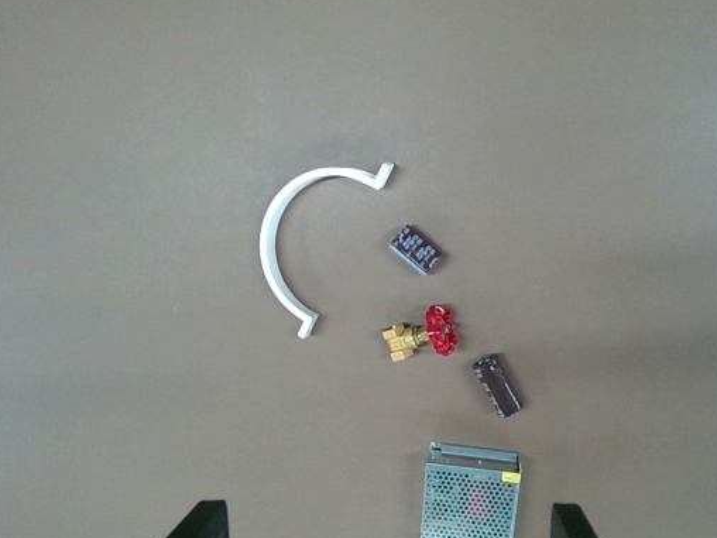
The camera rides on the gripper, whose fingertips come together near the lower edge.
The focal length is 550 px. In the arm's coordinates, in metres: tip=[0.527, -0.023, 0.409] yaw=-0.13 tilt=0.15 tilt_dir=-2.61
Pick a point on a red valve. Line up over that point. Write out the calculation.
Red valve: at (442, 326)
Going straight down, the gripper lands at: (460, 315)
Offset right in the picture ≈ -0.015 m
Offset up in the picture ≈ -0.006 m
Picture right, in the arm's axes = (cos(yaw), sin(yaw)) = (cos(-0.13), sin(-0.13)) = (0.992, -0.130)
Picture up, in the arm's axes = (-sin(yaw), cos(yaw)) = (0.130, 0.992)
Move = offset right × picture right + offset up × picture up = -0.015 × (0.992, -0.130) + (-0.006) × (0.130, 0.992) = (-0.016, -0.004) m
Goal = tip + move = (0.527, -0.023) + (-0.016, -0.004) = (0.511, -0.027) m
Distance to move = √((-0.016)² + (-0.004)²) = 0.016 m
Lined up before the move (within 0.02 m)? 0.016 < 0.02, so yes
